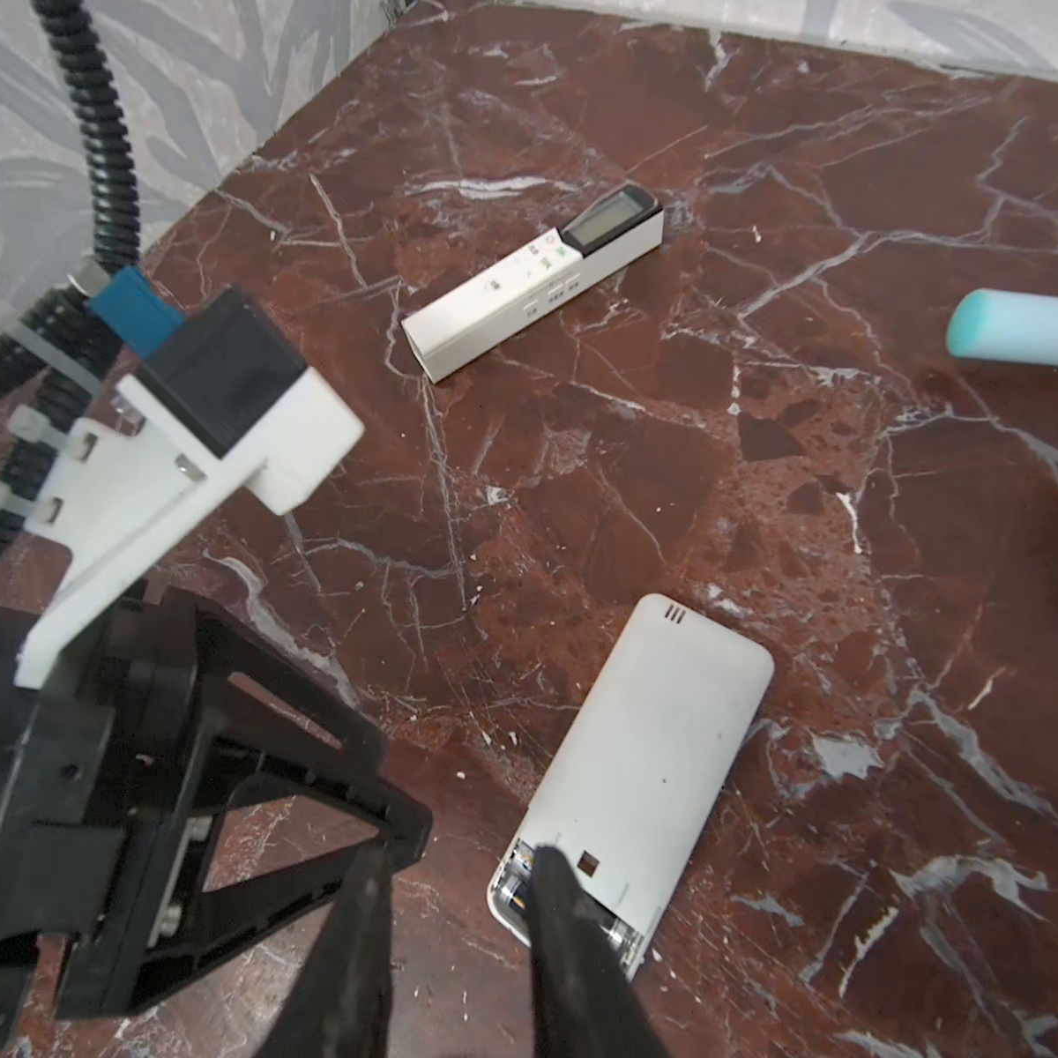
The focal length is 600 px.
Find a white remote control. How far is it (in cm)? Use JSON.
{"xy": [612, 233], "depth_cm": 32.4}
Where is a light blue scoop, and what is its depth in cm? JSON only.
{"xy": [1030, 328], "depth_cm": 23.9}
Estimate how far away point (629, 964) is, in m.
0.197
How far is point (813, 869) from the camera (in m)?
0.204
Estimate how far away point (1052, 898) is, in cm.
18.5
